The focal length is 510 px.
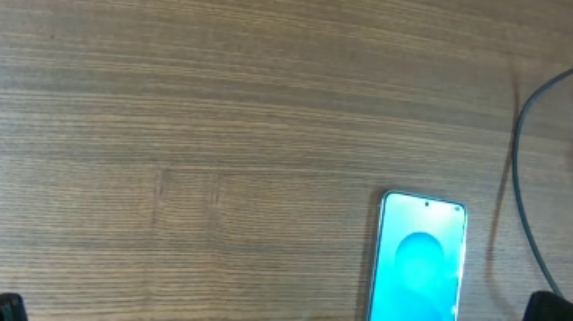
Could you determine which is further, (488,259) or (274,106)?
(488,259)

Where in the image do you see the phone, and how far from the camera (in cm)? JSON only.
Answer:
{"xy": [415, 300], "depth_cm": 36.3}

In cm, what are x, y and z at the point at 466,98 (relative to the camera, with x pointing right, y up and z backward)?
(14.3, 5.0, -40.1)

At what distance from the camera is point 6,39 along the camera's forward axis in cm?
30.0

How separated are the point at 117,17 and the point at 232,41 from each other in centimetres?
7.7

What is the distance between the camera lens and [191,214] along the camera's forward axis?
32.7cm

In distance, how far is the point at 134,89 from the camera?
322 mm

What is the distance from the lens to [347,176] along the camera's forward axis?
0.363m

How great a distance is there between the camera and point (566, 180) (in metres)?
0.427

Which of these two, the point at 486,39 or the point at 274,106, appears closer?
the point at 274,106

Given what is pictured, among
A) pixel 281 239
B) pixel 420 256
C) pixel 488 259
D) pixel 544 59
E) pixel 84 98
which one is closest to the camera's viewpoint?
pixel 84 98

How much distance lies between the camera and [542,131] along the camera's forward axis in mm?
423

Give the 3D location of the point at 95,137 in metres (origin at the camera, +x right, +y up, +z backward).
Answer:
(-0.120, 0.015, -0.312)

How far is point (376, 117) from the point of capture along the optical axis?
375mm

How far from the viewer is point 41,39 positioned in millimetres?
306

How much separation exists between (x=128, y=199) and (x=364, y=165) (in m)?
0.166

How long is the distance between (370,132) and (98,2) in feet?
0.680

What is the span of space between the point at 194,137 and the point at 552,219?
300mm
